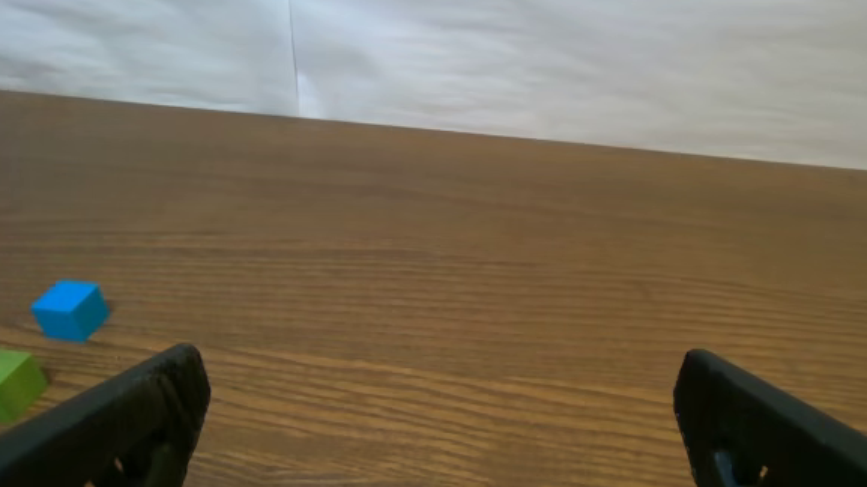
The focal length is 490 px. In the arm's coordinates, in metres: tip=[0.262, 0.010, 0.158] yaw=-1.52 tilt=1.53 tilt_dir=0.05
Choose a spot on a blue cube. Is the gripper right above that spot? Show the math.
Blue cube: at (69, 308)
Spot straight below the gripper: below the picture
Error right in the picture ≈ -0.221 m
Error up in the picture ≈ 0.156 m
Picture right, in the arm's axes = (cos(yaw), sin(yaw)) = (cos(-1.52), sin(-1.52)) = (0.051, -0.999)
Picture up, in the arm's axes = (-sin(yaw), cos(yaw)) = (0.999, 0.051)
Move = error right · picture right + error up · picture up = -0.221 · (0.051, -0.999) + 0.156 · (0.999, 0.051) = (0.145, 0.229) m
Goal = tip + move = (0.262, 0.010) + (0.145, 0.229) = (0.407, 0.239) m
Length of the move = √(0.145² + 0.229²) = 0.271 m
Lined up (within 0.02 m)? 0.271 ≥ 0.02, so no
